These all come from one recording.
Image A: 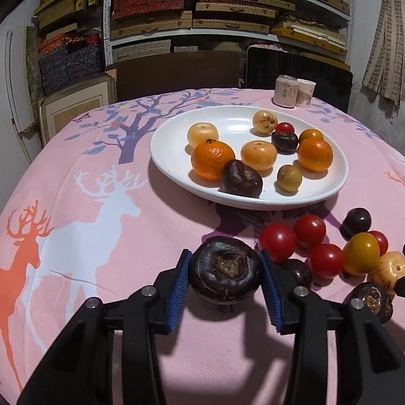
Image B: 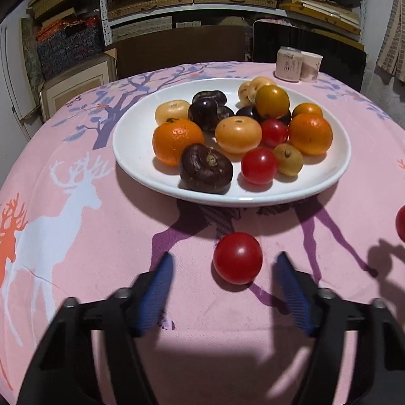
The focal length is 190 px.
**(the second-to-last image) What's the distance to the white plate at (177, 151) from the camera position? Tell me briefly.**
It's roughly 24.3 cm from the lens.

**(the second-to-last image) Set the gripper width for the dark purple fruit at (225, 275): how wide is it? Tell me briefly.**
I'd say 4.1 cm.

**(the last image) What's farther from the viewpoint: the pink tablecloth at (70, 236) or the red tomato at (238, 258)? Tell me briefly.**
I think the pink tablecloth.

